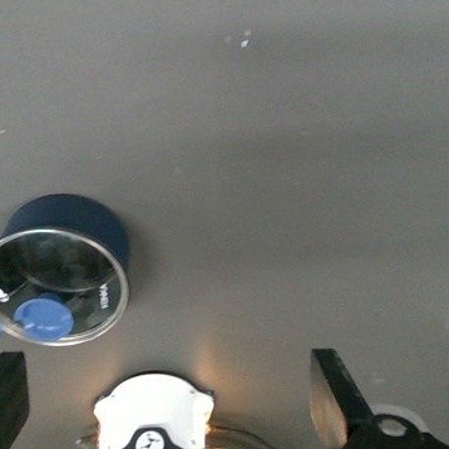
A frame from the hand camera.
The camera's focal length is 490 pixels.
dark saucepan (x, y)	x=55, y=274
